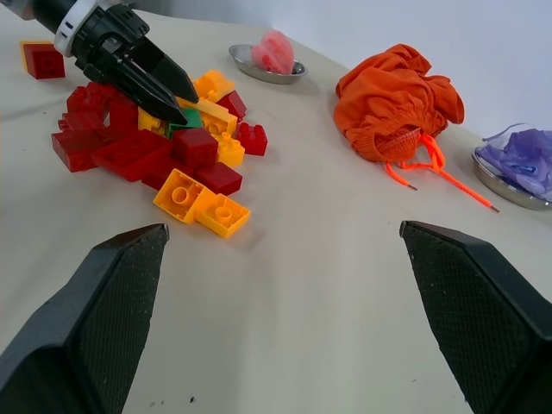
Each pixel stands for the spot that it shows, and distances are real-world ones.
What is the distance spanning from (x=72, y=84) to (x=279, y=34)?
31.4 cm

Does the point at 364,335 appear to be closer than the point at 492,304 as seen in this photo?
No

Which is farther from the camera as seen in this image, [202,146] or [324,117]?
[324,117]

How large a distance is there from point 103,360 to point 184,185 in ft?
0.653

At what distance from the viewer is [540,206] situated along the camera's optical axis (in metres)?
0.421

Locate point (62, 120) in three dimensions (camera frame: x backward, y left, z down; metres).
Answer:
(-0.294, 0.183, -0.077)

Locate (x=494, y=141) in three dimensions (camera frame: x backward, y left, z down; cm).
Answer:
(-48.0, -32.3, -9.6)

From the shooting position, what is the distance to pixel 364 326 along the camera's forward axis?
0.719 ft

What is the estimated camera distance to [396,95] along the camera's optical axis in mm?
427

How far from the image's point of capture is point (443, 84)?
47.4 centimetres

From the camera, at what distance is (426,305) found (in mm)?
91

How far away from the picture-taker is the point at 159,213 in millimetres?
252

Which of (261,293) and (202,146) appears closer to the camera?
(261,293)

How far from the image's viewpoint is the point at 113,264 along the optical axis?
0.234 feet

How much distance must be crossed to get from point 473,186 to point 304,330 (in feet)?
1.164

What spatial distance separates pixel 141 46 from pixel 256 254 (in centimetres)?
21.4

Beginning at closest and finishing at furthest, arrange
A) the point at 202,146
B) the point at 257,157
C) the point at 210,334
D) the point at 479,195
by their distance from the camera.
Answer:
the point at 210,334 < the point at 202,146 < the point at 257,157 < the point at 479,195

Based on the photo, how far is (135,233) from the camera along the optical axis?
0.092 m

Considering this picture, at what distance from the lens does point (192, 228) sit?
0.249m

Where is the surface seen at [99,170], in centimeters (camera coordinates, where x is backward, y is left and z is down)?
(-27.2, 13.9, -3.0)

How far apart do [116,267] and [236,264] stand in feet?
0.543

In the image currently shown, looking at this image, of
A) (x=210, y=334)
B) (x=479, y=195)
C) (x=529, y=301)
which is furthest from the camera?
(x=479, y=195)

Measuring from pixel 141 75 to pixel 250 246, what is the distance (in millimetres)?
166
